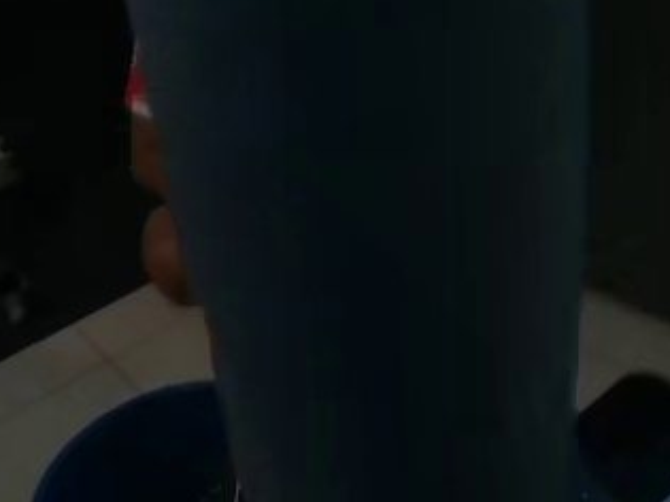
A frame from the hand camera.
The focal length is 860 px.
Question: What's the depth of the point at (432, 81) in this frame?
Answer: 5.5 cm

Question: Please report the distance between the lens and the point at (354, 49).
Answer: 5.4 cm

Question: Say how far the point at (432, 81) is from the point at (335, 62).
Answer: 0.6 cm

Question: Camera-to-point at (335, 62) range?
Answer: 5.4 cm

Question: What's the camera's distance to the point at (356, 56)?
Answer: 5.4 cm

